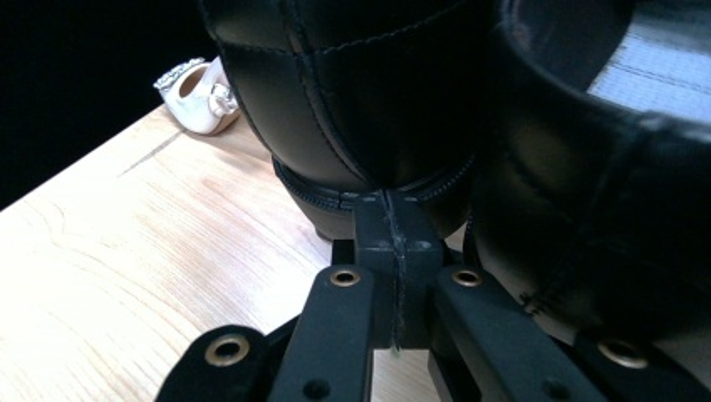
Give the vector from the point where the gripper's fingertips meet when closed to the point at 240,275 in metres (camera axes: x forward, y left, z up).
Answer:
(0.150, 0.091, -0.048)

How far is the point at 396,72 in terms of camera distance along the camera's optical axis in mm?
102

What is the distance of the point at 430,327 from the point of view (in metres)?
0.082

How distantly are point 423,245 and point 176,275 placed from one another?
0.243 metres

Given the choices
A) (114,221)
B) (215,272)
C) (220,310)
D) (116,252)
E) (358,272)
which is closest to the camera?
(358,272)

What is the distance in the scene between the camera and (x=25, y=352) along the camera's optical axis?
0.246 meters

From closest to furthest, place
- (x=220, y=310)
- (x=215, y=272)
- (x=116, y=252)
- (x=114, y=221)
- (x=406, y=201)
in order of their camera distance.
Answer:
(x=406, y=201), (x=220, y=310), (x=215, y=272), (x=116, y=252), (x=114, y=221)

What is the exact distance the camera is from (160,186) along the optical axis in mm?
340

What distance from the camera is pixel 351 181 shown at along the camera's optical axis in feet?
0.382

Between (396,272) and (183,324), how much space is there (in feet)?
0.698

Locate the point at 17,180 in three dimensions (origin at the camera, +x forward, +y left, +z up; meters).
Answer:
(0.431, 0.401, 0.025)

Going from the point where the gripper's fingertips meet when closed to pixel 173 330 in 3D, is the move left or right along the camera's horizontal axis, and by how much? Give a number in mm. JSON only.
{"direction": "left", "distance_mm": 129}

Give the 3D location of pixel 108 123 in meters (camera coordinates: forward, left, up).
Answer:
(0.497, 0.338, 0.107)

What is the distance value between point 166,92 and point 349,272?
39.3 centimetres

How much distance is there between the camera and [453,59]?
95mm

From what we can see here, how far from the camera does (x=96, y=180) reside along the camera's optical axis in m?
0.361

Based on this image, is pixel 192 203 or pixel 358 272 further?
pixel 192 203

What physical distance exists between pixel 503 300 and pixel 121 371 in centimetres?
25.3

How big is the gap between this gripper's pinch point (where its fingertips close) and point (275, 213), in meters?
0.198

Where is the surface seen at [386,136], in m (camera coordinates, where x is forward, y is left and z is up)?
(0.117, -0.010, 0.021)

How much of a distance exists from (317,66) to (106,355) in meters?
0.246

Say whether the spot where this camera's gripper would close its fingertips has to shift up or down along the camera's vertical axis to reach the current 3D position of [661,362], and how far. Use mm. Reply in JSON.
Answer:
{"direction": "down", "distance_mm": 18}

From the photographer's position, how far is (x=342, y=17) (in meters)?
0.090

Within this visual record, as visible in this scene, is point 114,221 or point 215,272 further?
point 114,221

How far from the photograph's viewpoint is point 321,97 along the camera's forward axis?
0.106 m

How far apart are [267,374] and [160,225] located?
292 mm

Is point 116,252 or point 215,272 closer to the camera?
point 215,272
